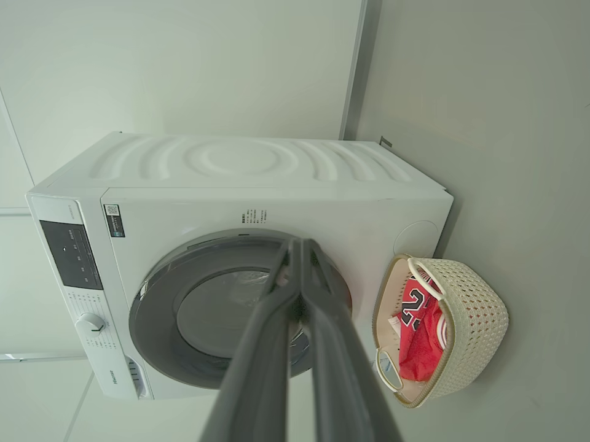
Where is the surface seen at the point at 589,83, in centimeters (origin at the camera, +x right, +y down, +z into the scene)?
(43.0, -20.3, 44.3)

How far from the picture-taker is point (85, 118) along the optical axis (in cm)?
113.6

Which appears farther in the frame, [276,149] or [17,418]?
[17,418]

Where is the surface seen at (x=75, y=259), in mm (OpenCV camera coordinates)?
(-442, 78, 588)

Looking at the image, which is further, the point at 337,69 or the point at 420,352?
the point at 337,69

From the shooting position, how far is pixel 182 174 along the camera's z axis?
61.5cm

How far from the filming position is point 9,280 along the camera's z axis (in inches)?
62.14

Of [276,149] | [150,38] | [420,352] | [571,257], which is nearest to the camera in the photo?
[571,257]

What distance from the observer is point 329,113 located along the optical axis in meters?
1.169

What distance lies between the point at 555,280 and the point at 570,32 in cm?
38.9

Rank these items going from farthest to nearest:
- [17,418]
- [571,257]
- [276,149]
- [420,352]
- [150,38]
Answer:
[17,418] → [150,38] → [276,149] → [420,352] → [571,257]

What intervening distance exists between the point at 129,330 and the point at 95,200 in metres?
0.328

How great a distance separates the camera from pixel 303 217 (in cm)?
61.2

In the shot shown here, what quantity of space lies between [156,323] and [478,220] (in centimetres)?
73.4

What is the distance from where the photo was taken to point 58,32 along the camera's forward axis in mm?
1002

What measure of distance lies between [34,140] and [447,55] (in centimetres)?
144.8

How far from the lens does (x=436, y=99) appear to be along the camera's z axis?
806mm

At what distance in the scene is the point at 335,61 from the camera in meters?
1.090

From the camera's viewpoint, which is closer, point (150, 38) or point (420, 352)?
point (420, 352)

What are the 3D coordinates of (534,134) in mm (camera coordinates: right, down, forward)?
(413, -149, 529)

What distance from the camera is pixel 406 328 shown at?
25.95 inches

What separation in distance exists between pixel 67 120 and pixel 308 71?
3.002 feet

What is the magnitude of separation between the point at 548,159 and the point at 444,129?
0.304 metres
